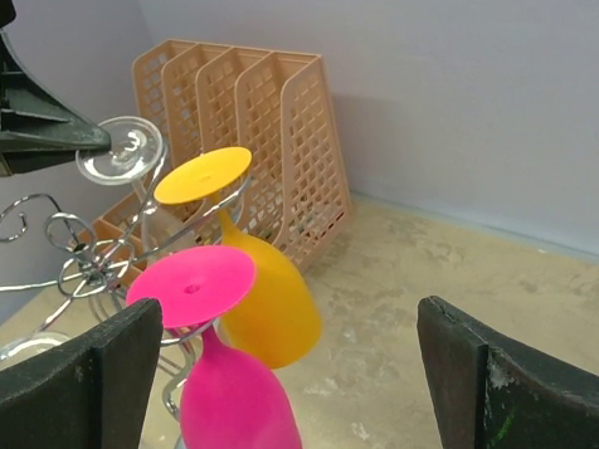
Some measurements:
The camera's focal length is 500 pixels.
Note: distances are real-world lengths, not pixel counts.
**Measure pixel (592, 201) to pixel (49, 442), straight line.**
About 68.9 centimeters

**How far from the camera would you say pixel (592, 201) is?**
About 62.7 centimeters

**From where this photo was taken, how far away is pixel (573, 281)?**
About 62.7 centimeters

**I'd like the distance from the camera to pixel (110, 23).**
About 88.1 centimeters

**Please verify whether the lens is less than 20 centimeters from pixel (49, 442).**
Yes

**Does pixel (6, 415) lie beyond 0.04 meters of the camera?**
Yes

